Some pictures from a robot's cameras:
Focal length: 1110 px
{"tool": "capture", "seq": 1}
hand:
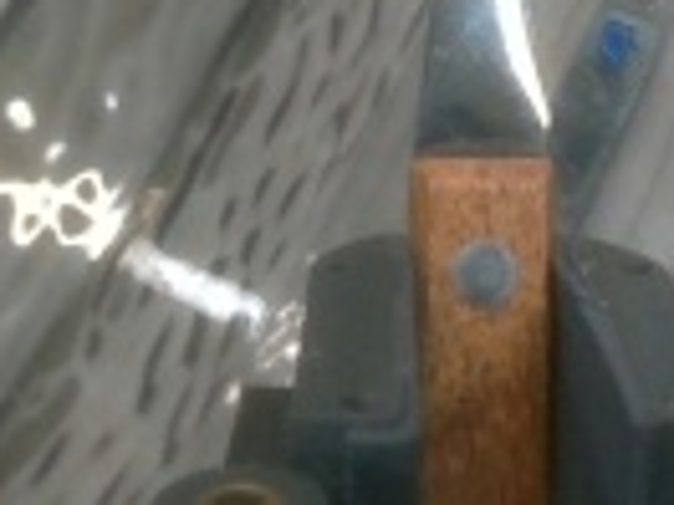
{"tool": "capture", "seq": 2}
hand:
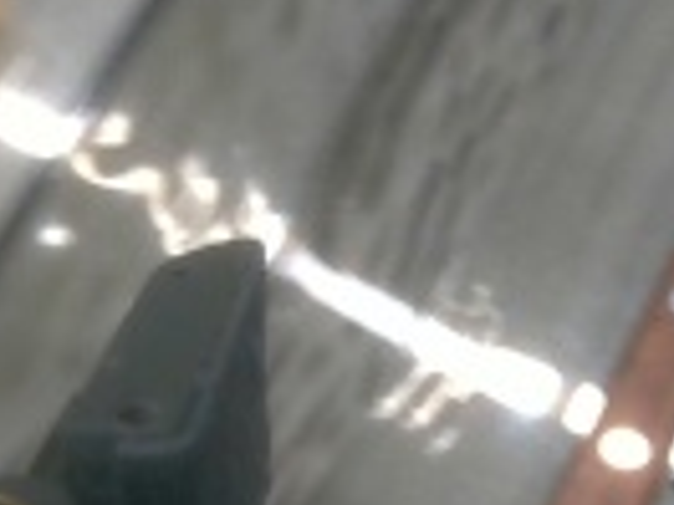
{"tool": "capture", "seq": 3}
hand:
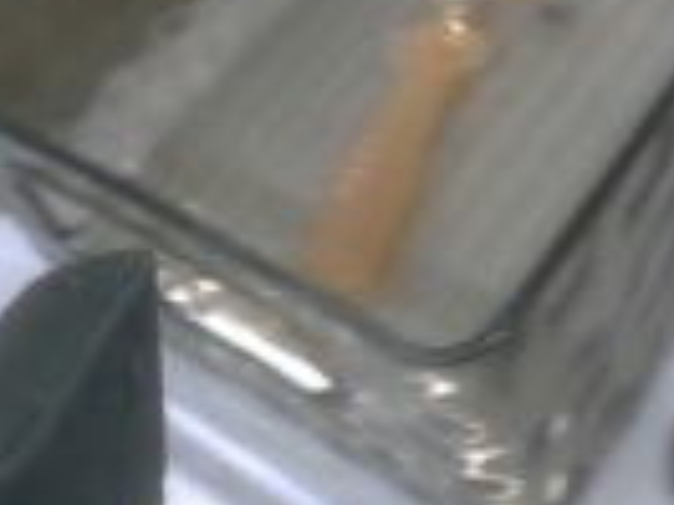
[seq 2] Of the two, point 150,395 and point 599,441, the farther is point 599,441.
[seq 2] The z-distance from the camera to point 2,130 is 9 in.
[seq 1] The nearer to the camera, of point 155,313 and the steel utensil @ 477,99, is the steel utensil @ 477,99.
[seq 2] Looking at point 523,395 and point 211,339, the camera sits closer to point 211,339.
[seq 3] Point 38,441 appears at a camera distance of 3 in.
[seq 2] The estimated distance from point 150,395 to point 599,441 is 5 in.
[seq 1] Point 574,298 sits 3 in from the camera.
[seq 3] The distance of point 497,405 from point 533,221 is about 4 in.
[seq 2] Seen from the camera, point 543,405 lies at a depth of 8 in.
